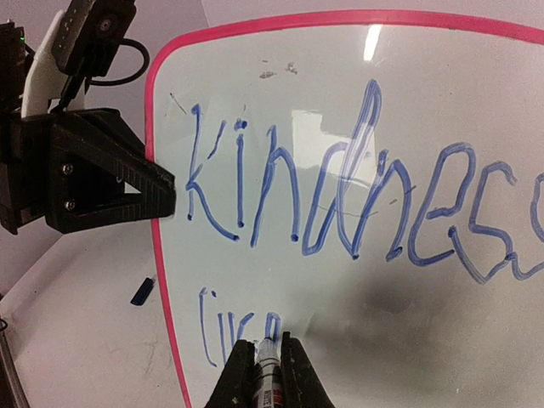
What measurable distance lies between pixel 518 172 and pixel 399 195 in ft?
0.16

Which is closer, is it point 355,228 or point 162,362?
point 355,228

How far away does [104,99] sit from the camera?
519mm

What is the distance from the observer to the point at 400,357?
112 mm

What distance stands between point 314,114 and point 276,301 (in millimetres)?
85

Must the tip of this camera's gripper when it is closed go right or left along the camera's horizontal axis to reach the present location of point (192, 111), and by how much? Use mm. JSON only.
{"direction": "left", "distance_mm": 36}

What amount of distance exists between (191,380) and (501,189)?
0.708 feet

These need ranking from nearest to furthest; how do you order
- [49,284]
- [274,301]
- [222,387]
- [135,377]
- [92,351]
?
[222,387] → [274,301] → [135,377] → [92,351] → [49,284]

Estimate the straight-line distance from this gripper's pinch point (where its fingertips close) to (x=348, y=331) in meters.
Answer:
0.04

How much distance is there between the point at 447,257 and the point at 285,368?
7.2 centimetres

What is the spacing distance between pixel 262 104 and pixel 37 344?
1.582 ft

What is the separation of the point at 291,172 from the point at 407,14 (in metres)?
0.08

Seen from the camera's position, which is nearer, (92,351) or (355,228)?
(355,228)

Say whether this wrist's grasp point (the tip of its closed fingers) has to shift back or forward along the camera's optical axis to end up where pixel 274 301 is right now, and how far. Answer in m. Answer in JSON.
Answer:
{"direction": "forward", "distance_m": 0.040}

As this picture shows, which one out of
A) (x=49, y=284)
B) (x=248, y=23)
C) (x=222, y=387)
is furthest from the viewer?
(x=49, y=284)

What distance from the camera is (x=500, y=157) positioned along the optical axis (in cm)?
7.9

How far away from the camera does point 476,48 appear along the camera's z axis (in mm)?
73

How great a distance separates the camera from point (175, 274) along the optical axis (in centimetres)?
15.9

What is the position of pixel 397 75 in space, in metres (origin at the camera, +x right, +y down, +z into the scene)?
(0.046, -0.046, 0.089)

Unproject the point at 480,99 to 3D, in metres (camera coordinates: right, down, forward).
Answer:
(0.074, -0.037, 0.078)

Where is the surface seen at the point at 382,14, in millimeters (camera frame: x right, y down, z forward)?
(42, -68, 84)

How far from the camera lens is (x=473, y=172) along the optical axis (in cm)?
8.5

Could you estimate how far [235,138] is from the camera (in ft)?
0.40

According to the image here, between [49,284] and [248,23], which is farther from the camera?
[49,284]

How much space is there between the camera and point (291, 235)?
0.400 ft

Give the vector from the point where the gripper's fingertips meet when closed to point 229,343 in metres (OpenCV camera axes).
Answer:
(-0.023, 0.028, 0.061)

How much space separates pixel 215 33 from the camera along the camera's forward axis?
113 millimetres
